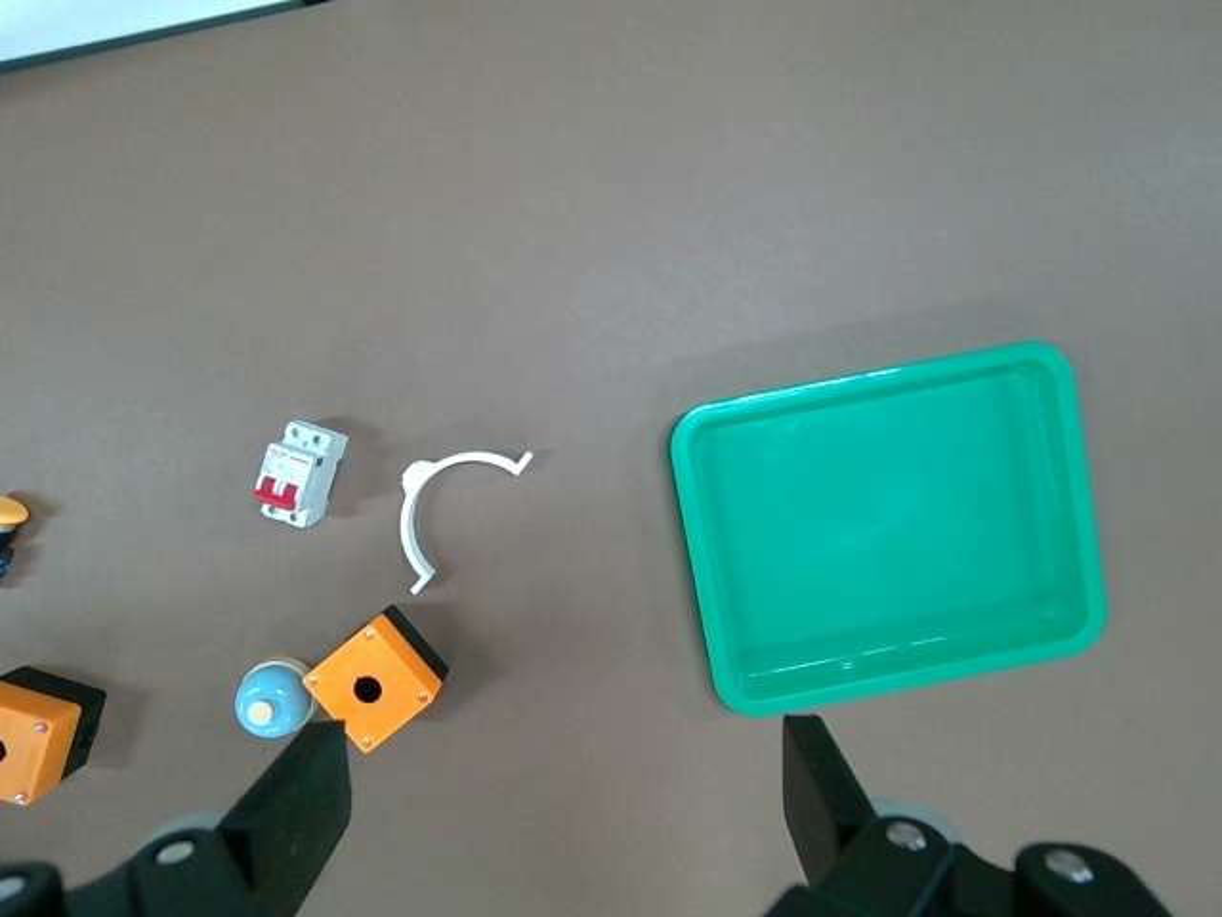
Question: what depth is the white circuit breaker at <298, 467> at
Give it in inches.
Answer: approximately 21.7 in

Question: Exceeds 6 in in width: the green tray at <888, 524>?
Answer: yes

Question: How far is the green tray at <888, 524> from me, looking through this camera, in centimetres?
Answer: approximately 62.3 cm

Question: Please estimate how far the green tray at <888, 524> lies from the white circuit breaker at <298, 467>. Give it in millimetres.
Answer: approximately 476 mm

